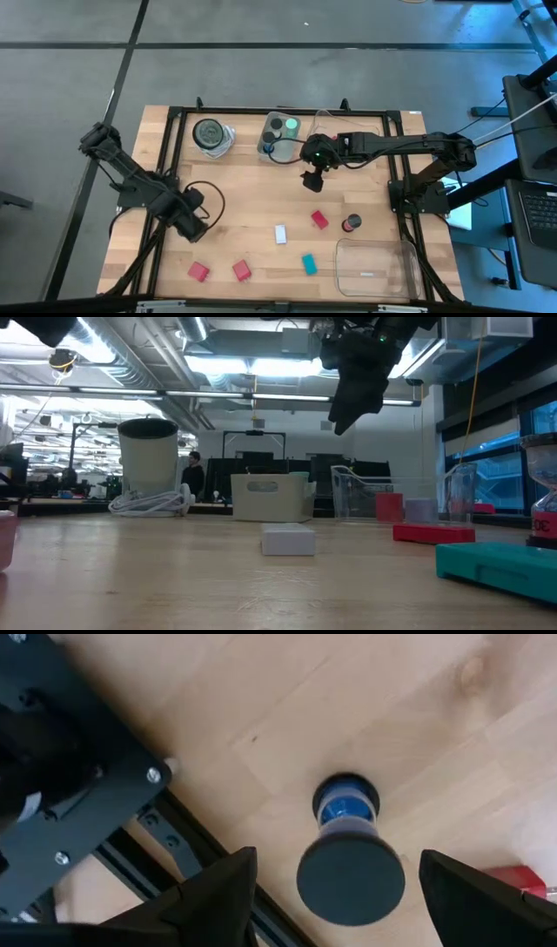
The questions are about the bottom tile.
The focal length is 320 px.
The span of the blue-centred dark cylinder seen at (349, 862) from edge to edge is 3.5 centimetres.
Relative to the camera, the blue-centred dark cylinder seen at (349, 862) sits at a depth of 12.9 centimetres.
